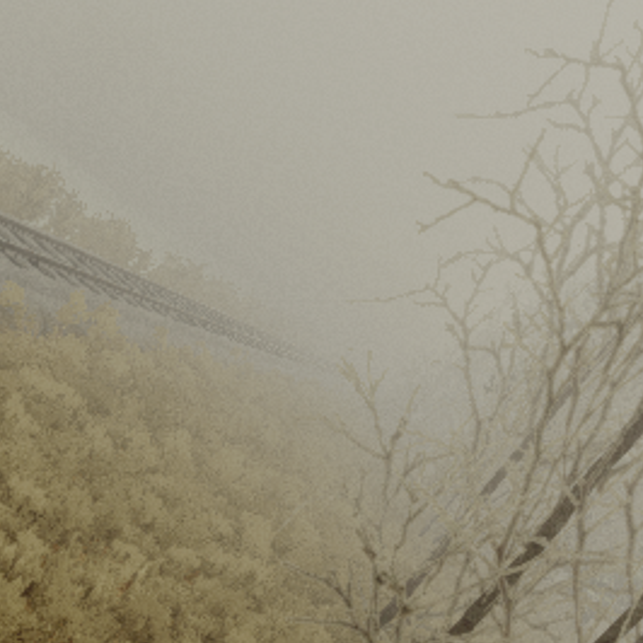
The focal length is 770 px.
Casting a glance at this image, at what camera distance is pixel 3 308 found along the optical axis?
11.8 metres

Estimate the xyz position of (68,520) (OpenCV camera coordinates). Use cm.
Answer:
(-247, 195, 715)

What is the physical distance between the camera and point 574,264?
12.5 meters

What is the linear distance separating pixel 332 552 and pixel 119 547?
628 cm

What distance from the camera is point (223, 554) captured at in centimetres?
927

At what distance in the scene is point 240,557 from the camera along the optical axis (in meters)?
10.2

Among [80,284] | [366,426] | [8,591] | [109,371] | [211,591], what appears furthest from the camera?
[366,426]

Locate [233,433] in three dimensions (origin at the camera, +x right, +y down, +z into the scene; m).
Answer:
(-1.94, 2.44, 16.16)

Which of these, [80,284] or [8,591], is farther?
[80,284]

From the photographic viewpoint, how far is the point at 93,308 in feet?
52.8

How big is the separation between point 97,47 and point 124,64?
264 centimetres

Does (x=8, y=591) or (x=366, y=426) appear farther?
(x=366, y=426)

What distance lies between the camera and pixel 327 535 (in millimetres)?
13603

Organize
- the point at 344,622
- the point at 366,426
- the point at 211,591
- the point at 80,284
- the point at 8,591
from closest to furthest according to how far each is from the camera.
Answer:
the point at 344,622
the point at 8,591
the point at 211,591
the point at 80,284
the point at 366,426

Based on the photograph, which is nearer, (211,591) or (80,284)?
(211,591)

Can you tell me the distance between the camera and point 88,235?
83.5 feet

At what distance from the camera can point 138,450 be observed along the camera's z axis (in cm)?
1066

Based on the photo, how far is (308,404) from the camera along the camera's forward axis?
27.7 meters

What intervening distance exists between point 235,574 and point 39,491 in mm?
3022

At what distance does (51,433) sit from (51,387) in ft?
3.99

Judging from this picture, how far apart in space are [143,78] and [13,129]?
2420 cm
